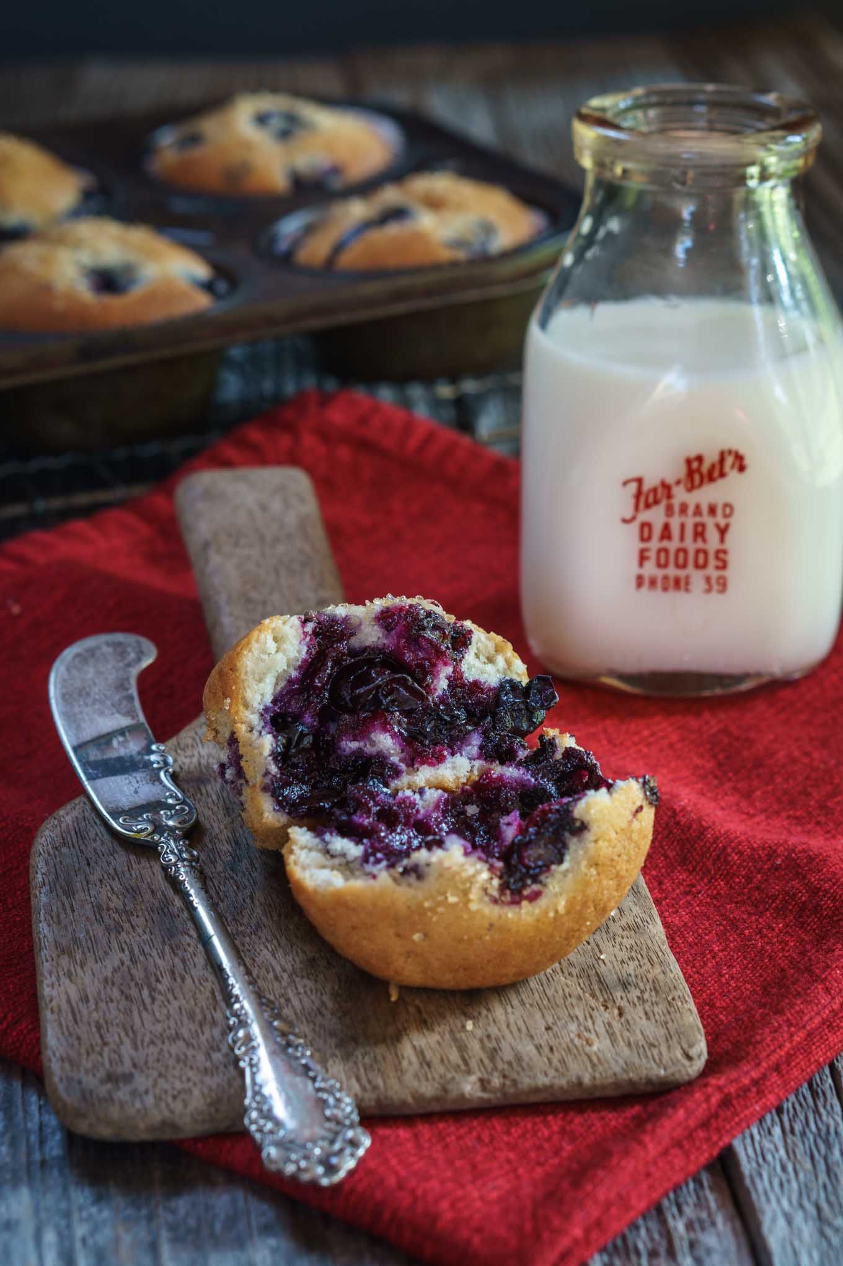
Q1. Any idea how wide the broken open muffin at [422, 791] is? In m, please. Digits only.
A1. 0.086

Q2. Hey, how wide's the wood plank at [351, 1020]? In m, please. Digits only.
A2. 0.120

